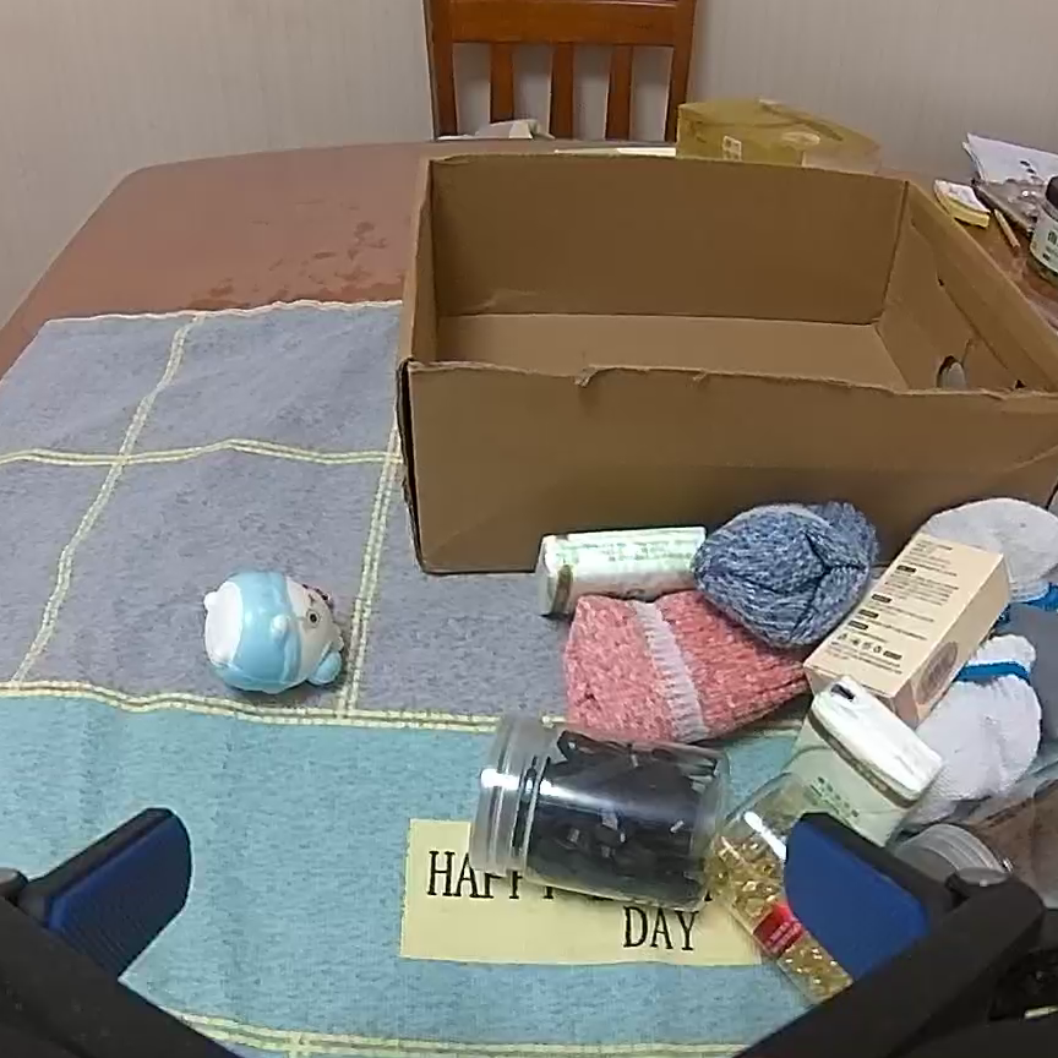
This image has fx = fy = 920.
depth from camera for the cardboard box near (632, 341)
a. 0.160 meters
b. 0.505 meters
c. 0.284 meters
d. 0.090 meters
b.

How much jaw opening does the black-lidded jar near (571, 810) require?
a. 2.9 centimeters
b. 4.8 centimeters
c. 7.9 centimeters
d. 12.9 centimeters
b.

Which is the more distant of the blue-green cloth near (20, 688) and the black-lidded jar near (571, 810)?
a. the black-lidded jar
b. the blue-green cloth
b.

